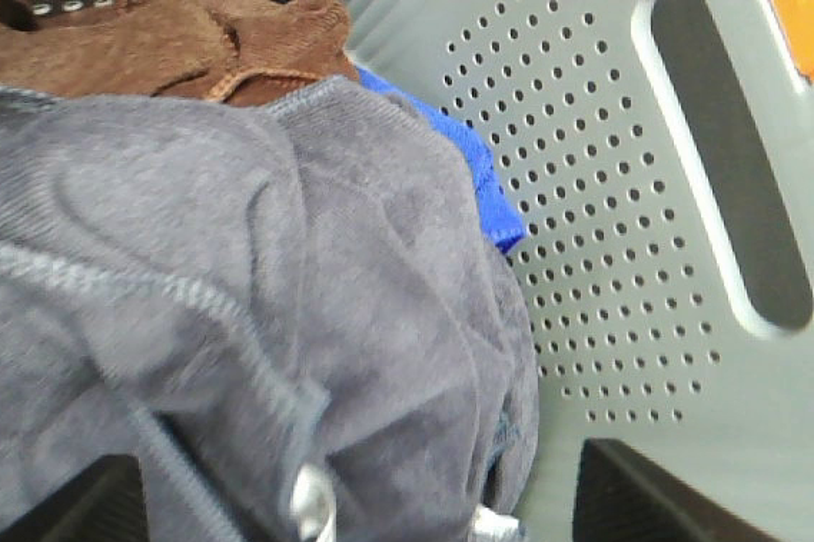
> how much sideways and how much vertical for the gripper to target the brown cloth @ <239, 53>
Measure in centimetres. Roughly is fine.
That's 3 cm left and 7 cm up.
> how much sideways and how much vertical for the gripper to target the blue cloth @ <501, 222>
Measure in centimetres. Roughly is fine.
That's 6 cm right and 0 cm up.
> how much sideways and how much vertical for the gripper to target the grey cloth @ <228, 296>
Measure in centimetres. Roughly is fine.
That's 3 cm left and 1 cm up.
> How far must I push the gripper forward so the fingertips line up with the brown cloth @ <239, 53>, in centimetres? Roughly is fine.
About 14 cm along the axis.
